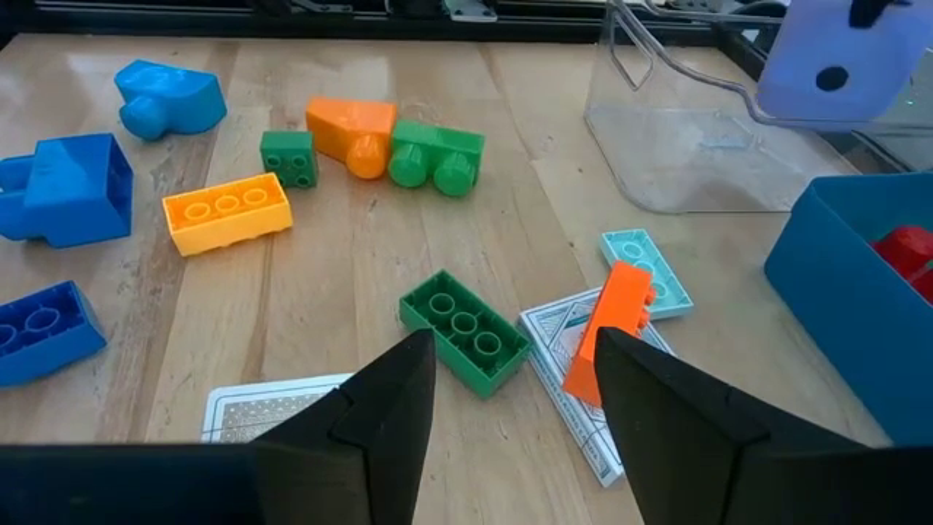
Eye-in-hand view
Input: left or right of the gripper, the orange brick @ (352, 124)?
Output: left
Input: Which way to the dark green brick @ (286, 146) from the tool tip, left or right?
Output: left
Input: From where this photo was taken, how far away is the dark green brick @ (286, 146)?
Output: 299 mm
Input: need the TCP aimed at the orange brick @ (352, 124), camera frame up or down?
Output: up
